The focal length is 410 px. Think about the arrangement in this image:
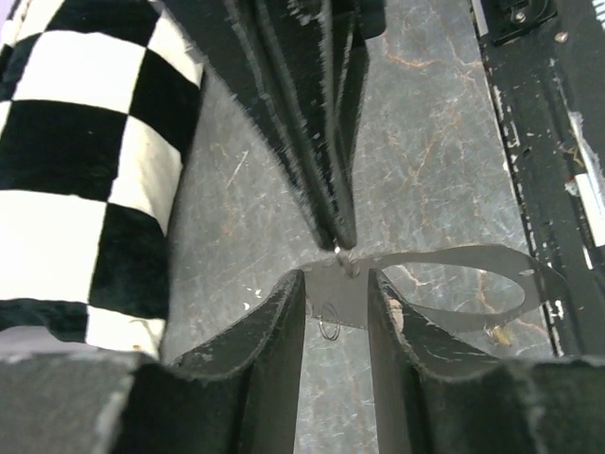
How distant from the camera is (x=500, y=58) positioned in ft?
1.431

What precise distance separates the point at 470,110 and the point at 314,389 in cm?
35.1

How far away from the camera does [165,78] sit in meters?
0.733

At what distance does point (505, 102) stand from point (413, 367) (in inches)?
16.99

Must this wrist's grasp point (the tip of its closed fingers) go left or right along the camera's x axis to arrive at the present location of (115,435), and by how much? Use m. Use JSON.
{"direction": "left", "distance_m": 0.026}

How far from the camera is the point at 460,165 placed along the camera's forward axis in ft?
1.388

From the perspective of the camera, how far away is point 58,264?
0.574 meters

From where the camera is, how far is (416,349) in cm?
7.8

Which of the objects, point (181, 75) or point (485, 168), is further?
point (181, 75)

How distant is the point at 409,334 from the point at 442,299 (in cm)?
31.7

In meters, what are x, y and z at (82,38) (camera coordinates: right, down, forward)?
(-0.352, -0.304, 0.689)

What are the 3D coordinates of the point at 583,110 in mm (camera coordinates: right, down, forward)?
(265, -110, 360)

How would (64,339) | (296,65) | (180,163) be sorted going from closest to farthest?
(296,65), (64,339), (180,163)

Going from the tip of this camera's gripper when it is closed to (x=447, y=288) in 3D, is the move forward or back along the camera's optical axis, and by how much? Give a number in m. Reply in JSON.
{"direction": "forward", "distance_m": 0.233}

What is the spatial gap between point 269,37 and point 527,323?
331 mm

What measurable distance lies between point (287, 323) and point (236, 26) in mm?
75

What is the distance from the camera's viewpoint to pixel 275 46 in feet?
0.352

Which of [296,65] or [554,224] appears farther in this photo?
[554,224]

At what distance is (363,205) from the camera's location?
0.486 metres

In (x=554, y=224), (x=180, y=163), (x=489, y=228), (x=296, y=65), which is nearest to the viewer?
(x=296, y=65)

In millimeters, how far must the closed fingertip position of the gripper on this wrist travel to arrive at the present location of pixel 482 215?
295

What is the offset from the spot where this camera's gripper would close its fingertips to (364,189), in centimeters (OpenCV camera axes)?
(6.4, -6.4, 34.4)

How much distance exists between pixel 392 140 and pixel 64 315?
511mm

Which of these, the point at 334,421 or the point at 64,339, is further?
the point at 64,339

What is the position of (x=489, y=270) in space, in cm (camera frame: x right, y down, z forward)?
(17.5, 4.0, 36.8)

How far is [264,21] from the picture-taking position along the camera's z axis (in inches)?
4.11

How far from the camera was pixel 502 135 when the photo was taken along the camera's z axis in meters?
0.407
